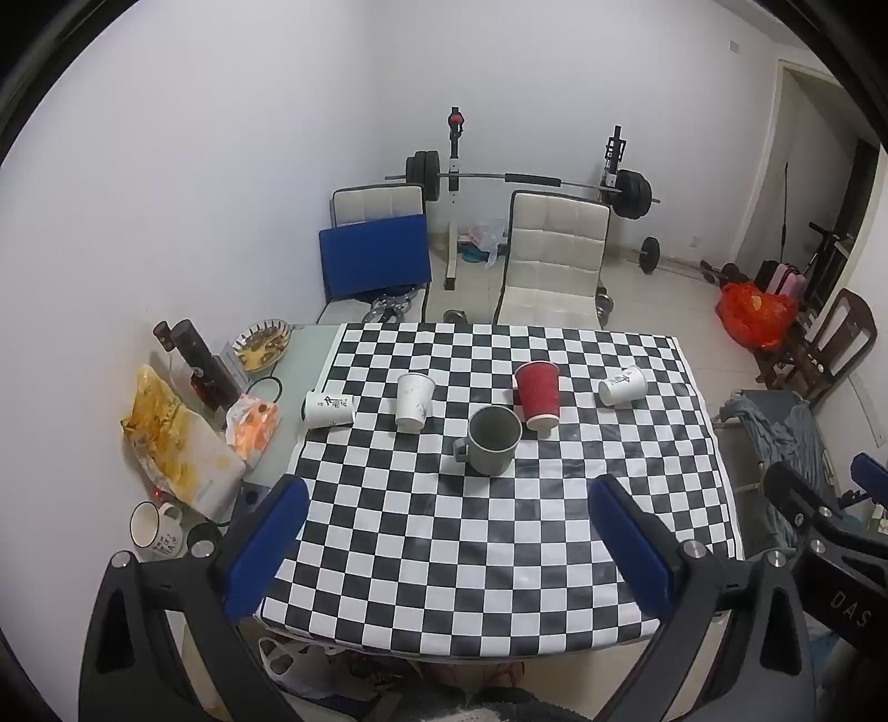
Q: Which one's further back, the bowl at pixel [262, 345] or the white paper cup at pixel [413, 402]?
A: bowl
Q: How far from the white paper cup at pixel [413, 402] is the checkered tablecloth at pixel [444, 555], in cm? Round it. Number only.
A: 27
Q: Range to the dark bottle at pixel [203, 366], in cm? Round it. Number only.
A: 53
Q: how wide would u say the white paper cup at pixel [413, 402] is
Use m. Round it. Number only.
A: 0.07
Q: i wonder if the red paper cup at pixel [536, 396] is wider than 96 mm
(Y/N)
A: N.
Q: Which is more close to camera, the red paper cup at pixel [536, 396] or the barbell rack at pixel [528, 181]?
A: red paper cup
